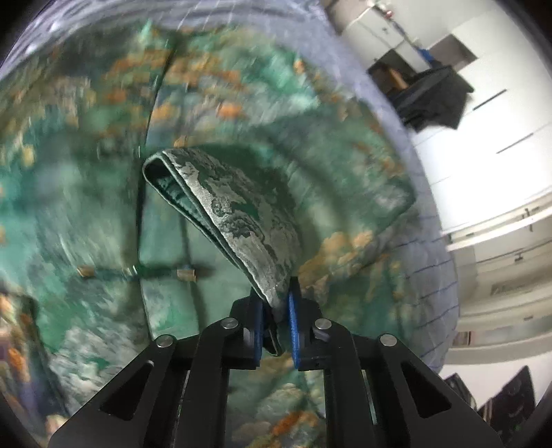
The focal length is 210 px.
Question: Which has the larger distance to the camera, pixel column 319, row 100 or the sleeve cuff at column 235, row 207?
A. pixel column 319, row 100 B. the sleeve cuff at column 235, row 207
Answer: A

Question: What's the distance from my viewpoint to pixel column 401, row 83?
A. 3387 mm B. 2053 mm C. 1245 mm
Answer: C

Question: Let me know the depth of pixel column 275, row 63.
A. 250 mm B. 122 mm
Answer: A

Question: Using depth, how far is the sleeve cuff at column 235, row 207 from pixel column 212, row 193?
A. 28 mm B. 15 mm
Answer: B

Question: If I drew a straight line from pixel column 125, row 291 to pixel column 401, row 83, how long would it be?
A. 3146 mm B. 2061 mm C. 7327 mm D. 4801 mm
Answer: B

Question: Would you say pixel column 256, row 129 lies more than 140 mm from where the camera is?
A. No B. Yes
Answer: B

